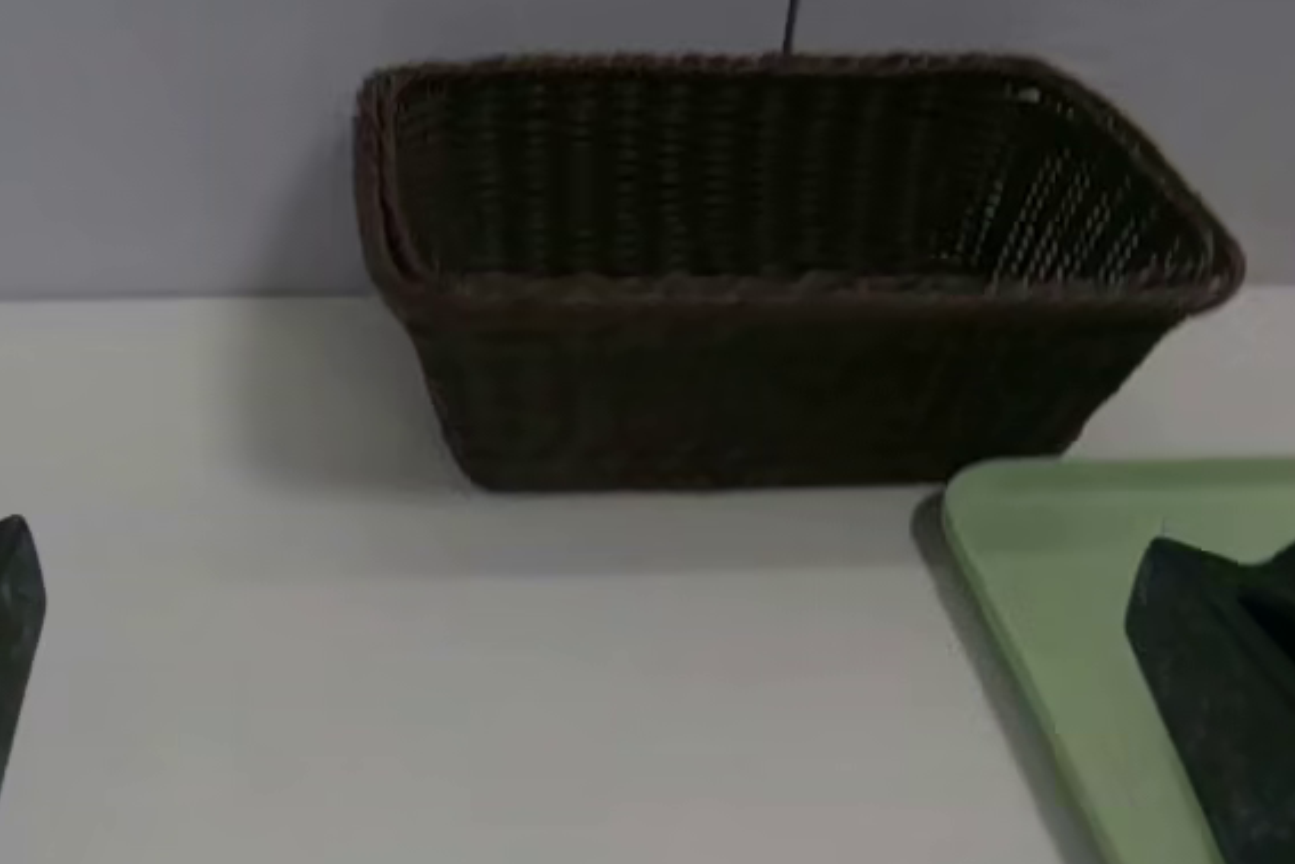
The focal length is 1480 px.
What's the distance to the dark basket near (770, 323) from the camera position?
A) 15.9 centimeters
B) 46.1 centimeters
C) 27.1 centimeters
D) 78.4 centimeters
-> B
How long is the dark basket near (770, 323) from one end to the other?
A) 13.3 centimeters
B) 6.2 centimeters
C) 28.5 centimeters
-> C
